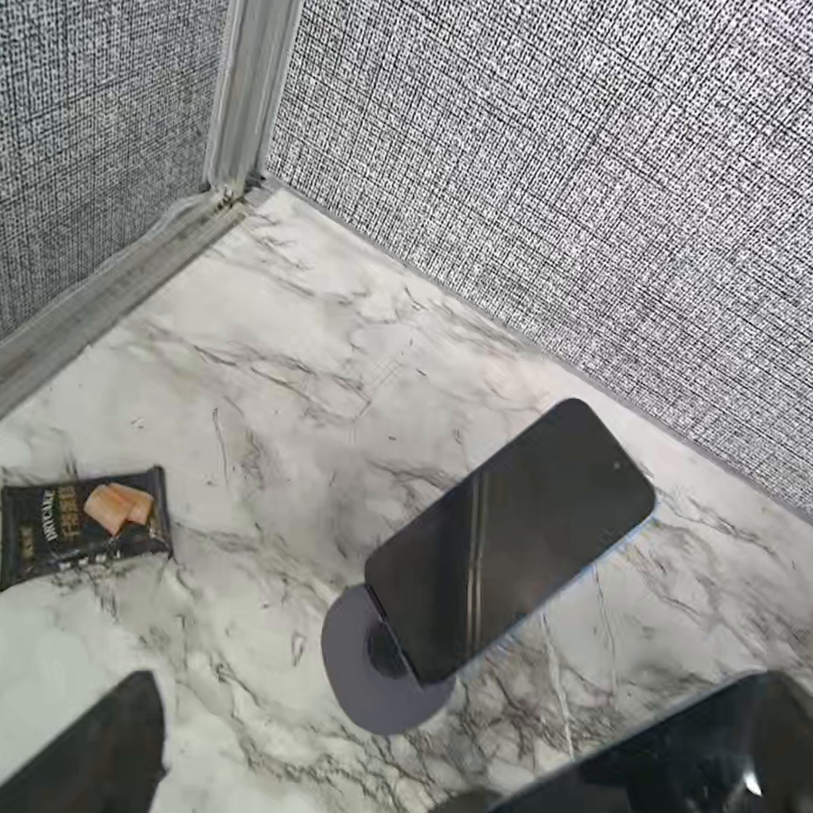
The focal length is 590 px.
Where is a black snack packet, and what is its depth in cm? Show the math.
Location: (101, 519)
Opposite edges: (75, 481), (85, 564)
Span in the image = √((85 − 75)² + (564 − 481)²) = 84 px
Actual span ≈ 4.2 cm
Distance from the camera = focal length × actual span ÷ span in the image = 590 × 4.2 ÷ 84 = 29.5 cm
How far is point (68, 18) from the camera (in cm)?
34.1
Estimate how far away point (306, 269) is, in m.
0.51
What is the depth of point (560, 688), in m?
0.38
